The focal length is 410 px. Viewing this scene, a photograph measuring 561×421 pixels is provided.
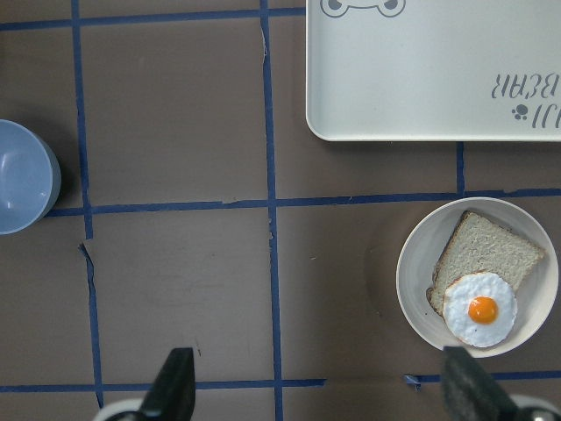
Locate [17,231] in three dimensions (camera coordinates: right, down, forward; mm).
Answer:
(-314, 23, 479)

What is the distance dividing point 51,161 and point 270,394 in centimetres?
40.0

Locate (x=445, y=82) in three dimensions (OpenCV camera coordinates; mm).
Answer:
(203, -161, 507)

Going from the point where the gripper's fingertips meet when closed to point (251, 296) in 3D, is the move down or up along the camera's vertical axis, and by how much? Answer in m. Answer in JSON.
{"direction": "down", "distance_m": 0.053}

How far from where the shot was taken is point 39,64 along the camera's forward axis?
51.8cm

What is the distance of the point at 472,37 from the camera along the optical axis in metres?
0.503

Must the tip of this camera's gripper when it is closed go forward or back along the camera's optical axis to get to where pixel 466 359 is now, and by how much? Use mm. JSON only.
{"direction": "back", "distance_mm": 28}

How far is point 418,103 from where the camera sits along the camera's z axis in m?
0.509

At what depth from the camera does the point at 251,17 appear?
509mm

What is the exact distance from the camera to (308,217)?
522 mm

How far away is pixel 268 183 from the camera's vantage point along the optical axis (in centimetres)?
52.1

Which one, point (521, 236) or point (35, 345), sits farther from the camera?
point (35, 345)

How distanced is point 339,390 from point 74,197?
0.428 meters

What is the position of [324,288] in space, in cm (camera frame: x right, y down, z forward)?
(5.4, 10.0, 52.7)

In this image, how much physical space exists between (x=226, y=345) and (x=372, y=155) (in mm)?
311

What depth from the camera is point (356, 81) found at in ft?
1.672

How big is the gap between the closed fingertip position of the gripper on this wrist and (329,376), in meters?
0.409

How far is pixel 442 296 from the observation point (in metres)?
0.501

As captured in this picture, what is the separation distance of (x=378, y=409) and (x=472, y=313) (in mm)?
178

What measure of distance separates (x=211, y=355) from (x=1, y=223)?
1.016 feet

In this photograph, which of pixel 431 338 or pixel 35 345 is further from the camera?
pixel 35 345

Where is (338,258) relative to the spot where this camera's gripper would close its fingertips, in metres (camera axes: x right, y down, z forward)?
(0.060, 0.002, 0.364)

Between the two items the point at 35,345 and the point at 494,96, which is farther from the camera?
the point at 35,345

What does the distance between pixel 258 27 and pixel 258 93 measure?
81 mm

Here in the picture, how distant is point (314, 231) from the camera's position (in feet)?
1.716
